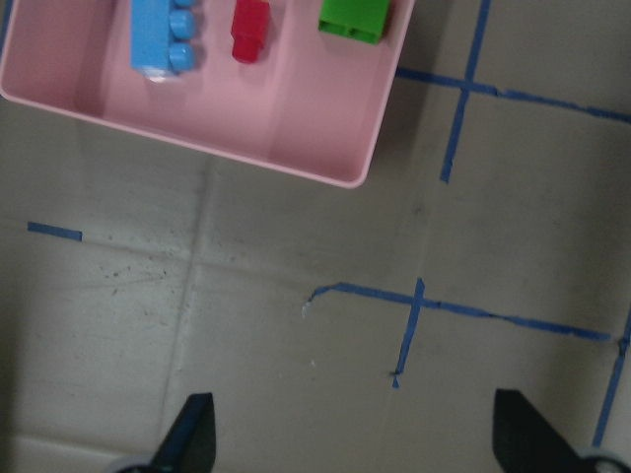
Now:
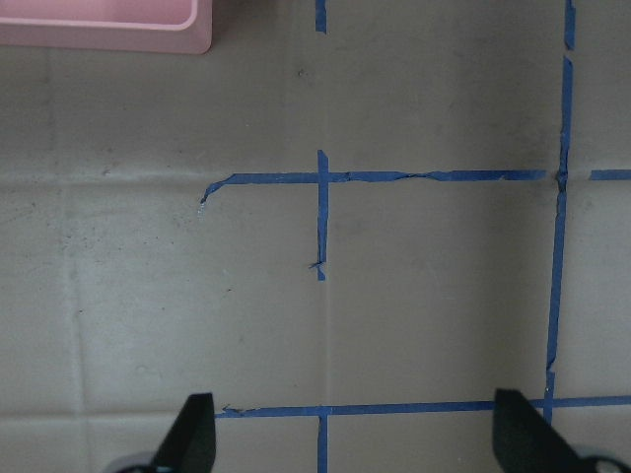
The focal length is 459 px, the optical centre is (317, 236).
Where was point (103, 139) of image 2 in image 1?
[237, 230]
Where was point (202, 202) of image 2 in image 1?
[308, 300]
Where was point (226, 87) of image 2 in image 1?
[352, 209]
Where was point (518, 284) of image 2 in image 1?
[565, 427]
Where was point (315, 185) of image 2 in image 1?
[409, 306]
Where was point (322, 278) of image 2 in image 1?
[396, 386]
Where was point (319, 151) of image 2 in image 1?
[419, 278]
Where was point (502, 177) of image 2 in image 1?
[571, 333]
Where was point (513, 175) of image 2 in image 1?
[581, 334]
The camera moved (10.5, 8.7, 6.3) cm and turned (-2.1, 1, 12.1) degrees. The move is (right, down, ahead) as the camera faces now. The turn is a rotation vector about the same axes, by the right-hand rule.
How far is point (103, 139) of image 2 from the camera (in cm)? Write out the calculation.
Match in image 1: (237, 230)
Lens distortion: small
With the camera's turn undone = (237, 230) rotated by (2.1, -1, -12.1) degrees = (227, 231)
Parallax in x = 227 − 103 = 124 px
Pixels from centre = 227 − 317 = -90 px
Depth = (focal length × move right − pixels from centre × move ahead) ÷ parallax = (459 × 10.5 − (-90) × 6.3) ÷ 124 = (4819.5 − (-567)) ÷ 124 = 5386.5 ÷ 124 = 43.4 cm
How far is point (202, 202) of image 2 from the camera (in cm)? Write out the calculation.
Match in image 1: (308, 300)
Lens distortion: small
With the camera's turn undone = (308, 300) rotated by (2.1, -1, -12.1) degrees = (312, 284)
Parallax in x = 312 − 202 = 110 px
Pixels from centre = 312 − 317 = -5 px
Depth = (focal length × move right − pixels from centre × move ahead) ÷ parallax = (459 × 10.5 − (-5) × 6.3) ÷ 110 = (4819.5 − (-31.5)) ÷ 110 = 4851 ÷ 110 = 44.1 cm
